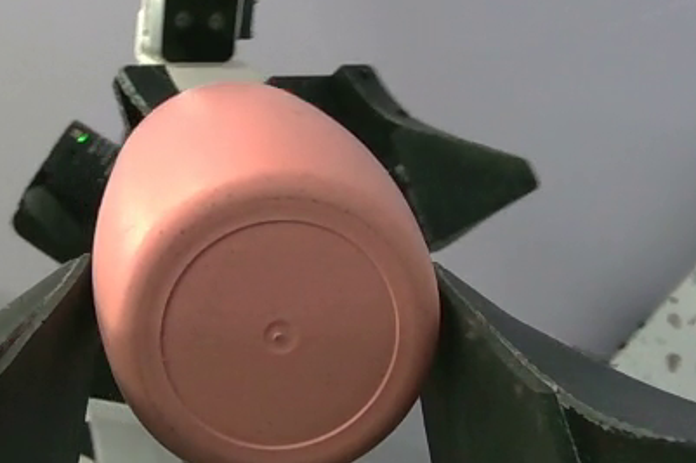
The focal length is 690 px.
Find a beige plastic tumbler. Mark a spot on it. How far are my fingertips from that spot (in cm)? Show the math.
Where the fingertips would meet: at (257, 278), depth: about 14.9 cm
Beige plastic tumbler: at (262, 276), depth: about 11.1 cm
Ahead = object depth - fingertip depth = 11.1 - 14.9 = -3.8 cm
Right of the fingertips: about 0.1 cm
Down from the fingertips: about -0.5 cm
Straight-line distance = sqrt(ahead^2 + right^2 + down^2) = sqrt((-3.8)^2 + 0.1^2 + (-0.5)^2) = 3.8 cm
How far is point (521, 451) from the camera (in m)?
0.082
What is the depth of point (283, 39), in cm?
64.2
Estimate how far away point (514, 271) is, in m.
0.728
